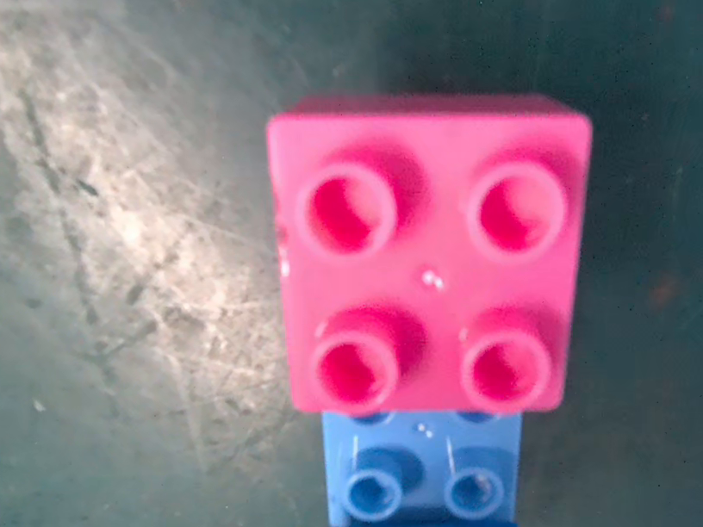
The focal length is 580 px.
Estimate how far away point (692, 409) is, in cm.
11.7
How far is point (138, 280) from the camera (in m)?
0.10
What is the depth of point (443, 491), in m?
0.09
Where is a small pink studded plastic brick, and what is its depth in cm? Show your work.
Position in the image: (428, 191)
Edge pixels: (279, 256), (578, 254)
Size in pixels = sqrt((578 - 279)^2 + (256 - 254)^2) = 299 px
Actual size: about 3.3 cm
Distance from the camera = focal length * actual size / size in pixels = 580 * 3.3 / 299 = 6.4 cm
